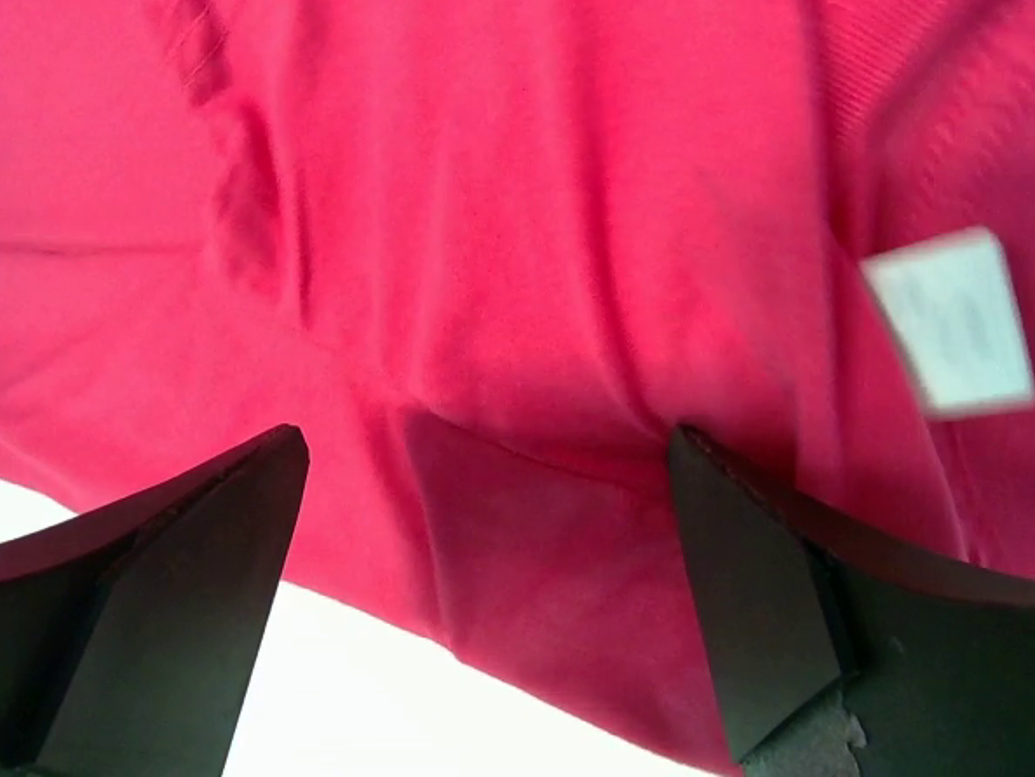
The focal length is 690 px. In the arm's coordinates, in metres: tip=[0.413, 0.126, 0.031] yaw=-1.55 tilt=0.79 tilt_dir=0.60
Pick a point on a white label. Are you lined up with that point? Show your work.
White label: pixel (952, 321)
Where the gripper would land, going straight down: (514, 429)
Offset right in the image ~ 0.084 m
Offset up in the image ~ 0.033 m
Image right, in the arm's axes = (cos(yaw), sin(yaw)) = (cos(-1.55), sin(-1.55)) = (0.021, -1.000)
Image up, in the arm's axes = (-sin(yaw), cos(yaw)) = (1.000, 0.021)
Move = offset right * image right + offset up * image up = 0.084 * (0.021, -1.000) + 0.033 * (1.000, 0.021) = (0.035, -0.083) m
New position = tip + move = (0.413, 0.126) + (0.035, -0.083) = (0.448, 0.043) m
Length of the move = sqrt(0.035**2 + (-0.083)**2) = 0.090 m
Lined up (within 0.02 m)? 0.090 >= 0.02, so no
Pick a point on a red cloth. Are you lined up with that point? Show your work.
Red cloth: pixel (516, 255)
Where the gripper would land, going straight down: (514, 429)
Offset right in the image ~ 0.000 m
Offset up in the image ~ 0.040 m
Image right, in the arm's axes = (cos(yaw), sin(yaw)) = (cos(-1.55), sin(-1.55)) = (0.021, -1.000)
Image up, in the arm's axes = (-sin(yaw), cos(yaw)) = (1.000, 0.021)
Move = offset right * image right + offset up * image up = 0.000 * (0.021, -1.000) + 0.040 * (1.000, 0.021) = (0.040, 0.001) m
New position = tip + move = (0.413, 0.126) + (0.040, 0.001) = (0.453, 0.127) m
Length of the move = sqrt(0.040**2 + 0.001**2) = 0.040 m
Lined up (within 0.02 m)? 0.040 >= 0.02, so no
